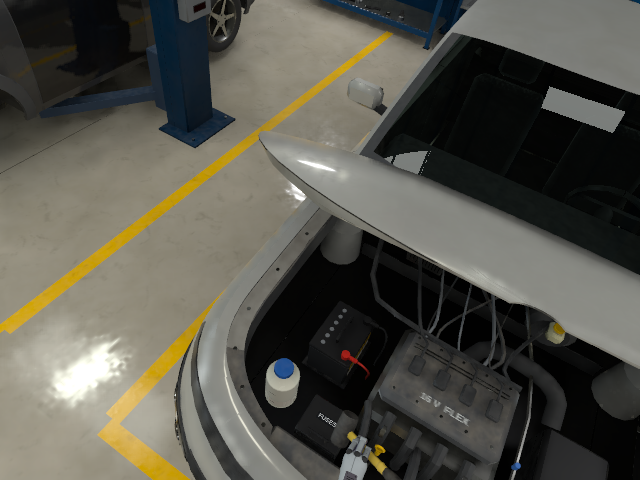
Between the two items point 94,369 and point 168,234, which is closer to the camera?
point 94,369

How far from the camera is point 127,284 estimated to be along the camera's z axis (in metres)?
2.96

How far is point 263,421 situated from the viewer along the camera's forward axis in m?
1.51

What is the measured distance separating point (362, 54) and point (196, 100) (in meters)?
2.40

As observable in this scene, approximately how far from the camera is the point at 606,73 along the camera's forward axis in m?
2.02

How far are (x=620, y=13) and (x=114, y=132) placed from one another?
3.73 meters

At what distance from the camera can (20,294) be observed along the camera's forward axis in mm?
2829

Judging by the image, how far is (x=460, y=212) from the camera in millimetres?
976

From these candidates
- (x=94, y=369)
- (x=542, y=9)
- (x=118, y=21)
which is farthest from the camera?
(x=118, y=21)

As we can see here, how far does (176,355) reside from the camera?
268.4cm

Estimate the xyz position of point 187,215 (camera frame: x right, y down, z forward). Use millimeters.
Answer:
(-996, -184, 3421)

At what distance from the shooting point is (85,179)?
3545mm

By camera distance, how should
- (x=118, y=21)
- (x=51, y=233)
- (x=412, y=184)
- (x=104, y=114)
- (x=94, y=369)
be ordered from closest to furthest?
(x=412, y=184), (x=94, y=369), (x=51, y=233), (x=118, y=21), (x=104, y=114)

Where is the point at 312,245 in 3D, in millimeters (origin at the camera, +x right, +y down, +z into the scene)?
(-32, 23, 1931)

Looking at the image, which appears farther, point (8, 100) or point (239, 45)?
point (239, 45)

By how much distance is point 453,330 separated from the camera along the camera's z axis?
80.68 inches

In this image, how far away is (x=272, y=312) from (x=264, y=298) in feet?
1.01

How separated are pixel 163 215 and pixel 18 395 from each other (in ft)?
4.81

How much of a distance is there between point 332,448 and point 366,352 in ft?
1.68

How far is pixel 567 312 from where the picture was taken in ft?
2.56

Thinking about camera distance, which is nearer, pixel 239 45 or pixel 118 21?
pixel 118 21

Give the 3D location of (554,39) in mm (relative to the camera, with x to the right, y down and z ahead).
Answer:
(1106, -946, 2146)

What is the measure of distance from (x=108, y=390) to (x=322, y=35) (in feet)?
15.58
